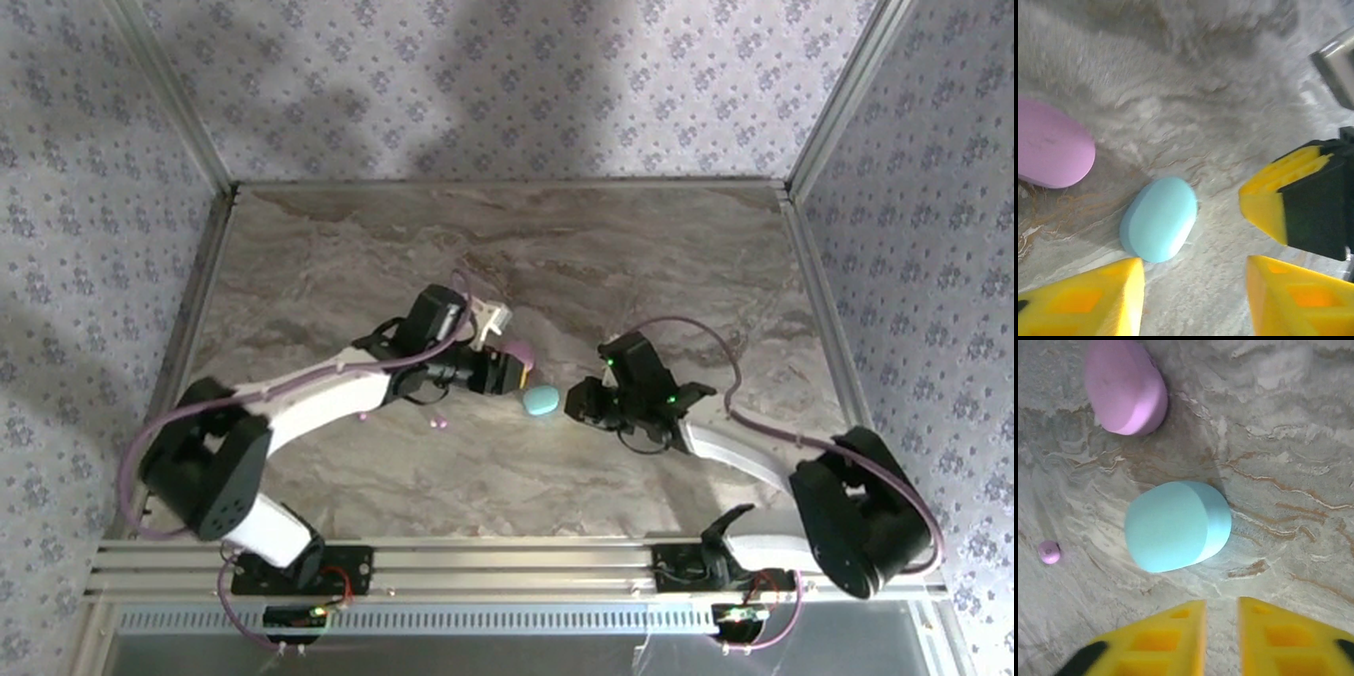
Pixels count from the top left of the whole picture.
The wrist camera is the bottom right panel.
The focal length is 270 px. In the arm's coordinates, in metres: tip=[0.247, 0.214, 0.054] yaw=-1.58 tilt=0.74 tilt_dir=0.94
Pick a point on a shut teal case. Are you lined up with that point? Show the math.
Shut teal case: pixel (1178, 526)
Spot straight below the gripper: (1274, 581)
Error right in the image ≈ -0.034 m
Error up in the image ≈ 0.026 m
Image right, in the arm's axes = (cos(yaw), sin(yaw)) = (cos(-1.58), sin(-1.58)) = (-0.009, -1.000)
Image up, in the arm's axes = (-sin(yaw), cos(yaw)) = (1.000, -0.009)
Move = error right * image right + error up * image up = -0.034 * (-0.009, -1.000) + 0.026 * (1.000, -0.009) = (0.026, 0.034) m
Goal = tip + move = (0.247, 0.214) + (0.026, 0.034) = (0.273, 0.248) m
Distance to move = sqrt(0.026^2 + 0.034^2) = 0.043 m
Lined up (within 0.02 m)? 0.043 >= 0.02, so no
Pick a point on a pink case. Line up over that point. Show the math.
Pink case: pixel (1126, 388)
Spot straight below the gripper: (1274, 581)
Error right in the image ≈ -0.064 m
Error up in the image ≈ 0.094 m
Image right, in the arm's axes = (cos(yaw), sin(yaw)) = (cos(-1.58), sin(-1.58)) = (-0.009, -1.000)
Image up, in the arm's axes = (-sin(yaw), cos(yaw)) = (1.000, -0.009)
Move = error right * image right + error up * image up = -0.064 * (-0.009, -1.000) + 0.094 * (1.000, -0.009) = (0.095, 0.063) m
Goal = tip + move = (0.247, 0.214) + (0.095, 0.063) = (0.342, 0.277) m
Distance to move = sqrt(0.095^2 + 0.063^2) = 0.114 m
Lined up already (within 0.02 m)? 0.114 >= 0.02, so no
